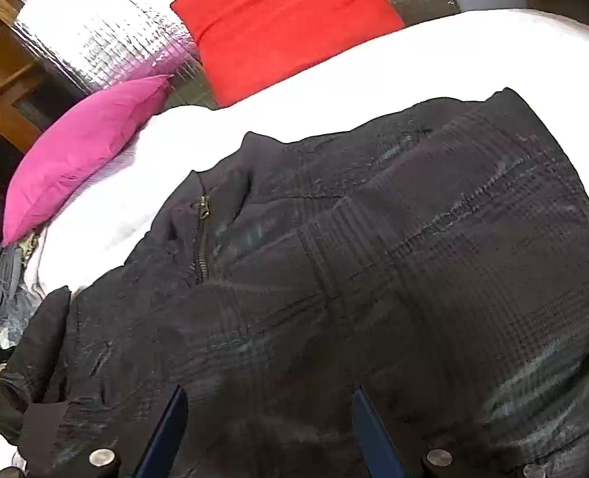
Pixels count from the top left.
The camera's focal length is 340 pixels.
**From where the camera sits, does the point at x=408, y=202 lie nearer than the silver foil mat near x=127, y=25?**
Yes.

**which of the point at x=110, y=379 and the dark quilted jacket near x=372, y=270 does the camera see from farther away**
The point at x=110, y=379.

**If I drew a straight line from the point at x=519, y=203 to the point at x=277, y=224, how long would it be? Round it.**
6 inches.

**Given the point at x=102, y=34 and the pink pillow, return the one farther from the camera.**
The point at x=102, y=34.

